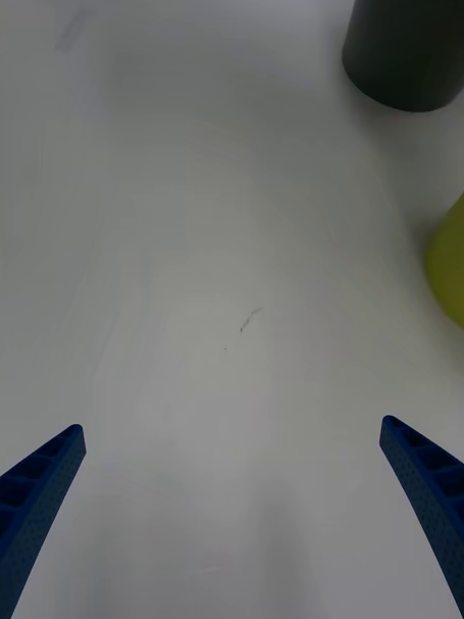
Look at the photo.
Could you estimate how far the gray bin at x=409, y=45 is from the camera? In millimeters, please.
About 433 mm from the camera.
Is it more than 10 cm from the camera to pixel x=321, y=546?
Yes
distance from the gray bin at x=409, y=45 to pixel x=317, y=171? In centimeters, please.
Estimated: 16.4 cm.
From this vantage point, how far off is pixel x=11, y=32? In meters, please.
Estimated at 0.461 m.
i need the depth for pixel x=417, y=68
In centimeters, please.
Maybe 45.1 cm.
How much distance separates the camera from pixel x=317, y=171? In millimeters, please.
Roughly 441 mm.
